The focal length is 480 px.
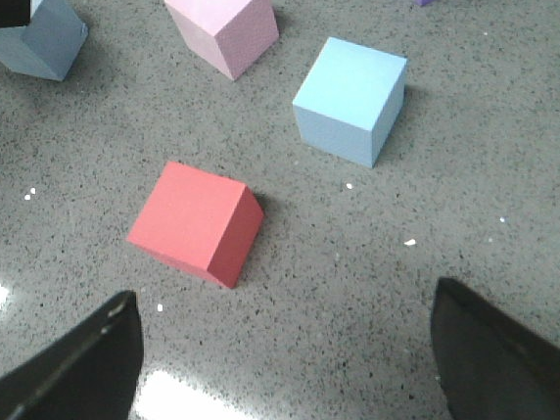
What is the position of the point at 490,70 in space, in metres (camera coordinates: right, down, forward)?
(0.167, -0.110, 0.379)

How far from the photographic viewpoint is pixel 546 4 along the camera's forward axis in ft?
1.28

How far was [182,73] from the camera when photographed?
431mm

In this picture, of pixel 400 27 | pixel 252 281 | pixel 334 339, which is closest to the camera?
pixel 334 339

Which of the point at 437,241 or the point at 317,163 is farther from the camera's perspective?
the point at 317,163

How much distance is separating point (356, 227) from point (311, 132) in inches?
3.07

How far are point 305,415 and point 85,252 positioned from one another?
20.7 cm

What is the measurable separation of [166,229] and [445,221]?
0.19 meters

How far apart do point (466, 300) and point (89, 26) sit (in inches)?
18.87

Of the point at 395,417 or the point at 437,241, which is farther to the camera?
the point at 437,241

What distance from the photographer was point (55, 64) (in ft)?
1.44

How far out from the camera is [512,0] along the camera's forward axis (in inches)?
15.68

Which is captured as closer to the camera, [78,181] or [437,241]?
[437,241]

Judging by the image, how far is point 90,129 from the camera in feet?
1.40

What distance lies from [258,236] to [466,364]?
26.9cm

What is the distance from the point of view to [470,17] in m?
0.40

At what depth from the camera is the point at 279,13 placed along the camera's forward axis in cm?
43.6

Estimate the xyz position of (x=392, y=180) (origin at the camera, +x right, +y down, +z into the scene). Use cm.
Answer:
(8.4, -2.2, 36.0)

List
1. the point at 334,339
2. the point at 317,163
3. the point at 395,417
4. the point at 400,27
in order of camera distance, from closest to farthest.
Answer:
the point at 395,417 < the point at 334,339 < the point at 317,163 < the point at 400,27

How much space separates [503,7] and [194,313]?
350 millimetres

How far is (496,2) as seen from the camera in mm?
400

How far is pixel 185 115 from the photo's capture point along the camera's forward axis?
41.4 centimetres

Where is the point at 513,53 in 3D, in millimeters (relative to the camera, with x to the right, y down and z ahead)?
(185, -124, 380)
